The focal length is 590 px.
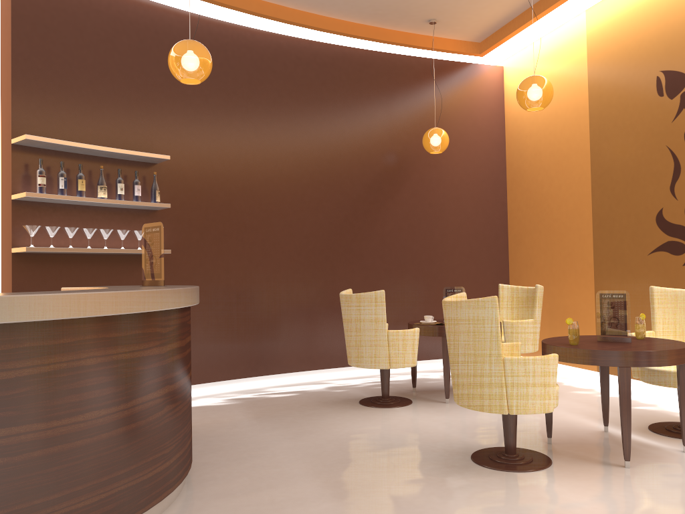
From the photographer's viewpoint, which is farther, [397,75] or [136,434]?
[397,75]

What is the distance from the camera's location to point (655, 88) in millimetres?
5386

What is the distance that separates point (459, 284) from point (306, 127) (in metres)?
2.68

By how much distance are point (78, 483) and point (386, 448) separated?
2.09 meters

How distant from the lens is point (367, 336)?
502 centimetres

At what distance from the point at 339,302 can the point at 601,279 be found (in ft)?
9.09

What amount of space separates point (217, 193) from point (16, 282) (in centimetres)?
205

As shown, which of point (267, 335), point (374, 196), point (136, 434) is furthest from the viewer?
point (374, 196)

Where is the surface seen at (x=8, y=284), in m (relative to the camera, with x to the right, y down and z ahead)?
(-2.66, 0.22, 4.72)

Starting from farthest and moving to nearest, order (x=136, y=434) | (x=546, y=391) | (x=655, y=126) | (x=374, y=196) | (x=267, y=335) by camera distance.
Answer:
(x=374, y=196) → (x=267, y=335) → (x=655, y=126) → (x=546, y=391) → (x=136, y=434)

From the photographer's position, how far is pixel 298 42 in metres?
6.60

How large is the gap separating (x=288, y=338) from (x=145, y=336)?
373 centimetres

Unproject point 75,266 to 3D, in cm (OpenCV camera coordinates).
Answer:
(-229, 8, 507)

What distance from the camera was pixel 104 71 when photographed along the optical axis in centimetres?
532

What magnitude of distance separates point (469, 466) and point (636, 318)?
1.57m

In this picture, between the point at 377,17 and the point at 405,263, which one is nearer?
the point at 377,17

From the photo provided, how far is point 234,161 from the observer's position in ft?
20.2

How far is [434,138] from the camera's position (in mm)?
6532

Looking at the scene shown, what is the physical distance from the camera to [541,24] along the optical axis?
6.57m

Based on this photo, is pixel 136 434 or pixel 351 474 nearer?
pixel 136 434

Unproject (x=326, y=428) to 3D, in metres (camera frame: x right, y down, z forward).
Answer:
(-0.12, 1.29, 4.45)

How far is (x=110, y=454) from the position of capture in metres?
2.51

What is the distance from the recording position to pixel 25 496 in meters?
2.21
